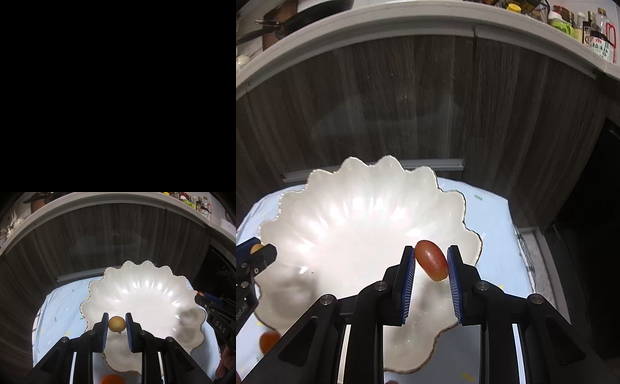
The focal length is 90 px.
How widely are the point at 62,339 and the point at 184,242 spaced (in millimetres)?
605

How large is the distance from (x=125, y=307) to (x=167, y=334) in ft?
0.42

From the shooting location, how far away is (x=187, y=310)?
183mm

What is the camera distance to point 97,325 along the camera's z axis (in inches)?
3.53

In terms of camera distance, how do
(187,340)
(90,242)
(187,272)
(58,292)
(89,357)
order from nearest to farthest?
(89,357)
(187,340)
(58,292)
(90,242)
(187,272)

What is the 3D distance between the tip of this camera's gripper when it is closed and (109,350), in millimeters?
68

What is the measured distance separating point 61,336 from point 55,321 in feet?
0.17

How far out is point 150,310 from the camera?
222 mm

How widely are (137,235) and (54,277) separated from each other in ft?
1.59

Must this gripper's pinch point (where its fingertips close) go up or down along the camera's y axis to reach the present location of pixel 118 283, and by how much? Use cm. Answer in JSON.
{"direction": "up", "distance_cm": 5.9}

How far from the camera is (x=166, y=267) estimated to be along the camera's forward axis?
0.24 m

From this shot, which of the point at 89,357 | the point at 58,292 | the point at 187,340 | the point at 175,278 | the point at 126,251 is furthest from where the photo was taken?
the point at 126,251

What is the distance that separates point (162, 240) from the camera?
34.6cm

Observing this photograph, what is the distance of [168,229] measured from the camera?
0.974 feet

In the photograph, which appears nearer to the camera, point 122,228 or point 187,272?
point 122,228

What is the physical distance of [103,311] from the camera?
0.21 metres

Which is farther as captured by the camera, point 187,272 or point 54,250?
point 187,272

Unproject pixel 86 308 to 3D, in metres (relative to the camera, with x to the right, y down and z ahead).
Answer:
(-0.061, 0.030, 0.170)

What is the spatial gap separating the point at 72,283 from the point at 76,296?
0.07 meters

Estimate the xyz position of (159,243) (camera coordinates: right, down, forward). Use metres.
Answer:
(0.209, -0.240, 0.362)

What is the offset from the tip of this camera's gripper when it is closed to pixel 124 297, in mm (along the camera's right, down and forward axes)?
(21, -22, 118)

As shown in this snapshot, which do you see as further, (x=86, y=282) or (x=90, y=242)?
(x=90, y=242)

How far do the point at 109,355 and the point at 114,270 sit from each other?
198 millimetres

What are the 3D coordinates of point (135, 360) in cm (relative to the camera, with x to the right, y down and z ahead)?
(3.5, 12.5, 13.0)

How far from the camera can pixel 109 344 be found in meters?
0.15

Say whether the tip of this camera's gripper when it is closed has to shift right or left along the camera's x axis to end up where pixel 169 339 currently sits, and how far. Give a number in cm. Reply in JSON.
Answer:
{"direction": "right", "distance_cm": 4.6}

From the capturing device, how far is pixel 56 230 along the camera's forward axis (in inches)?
9.57
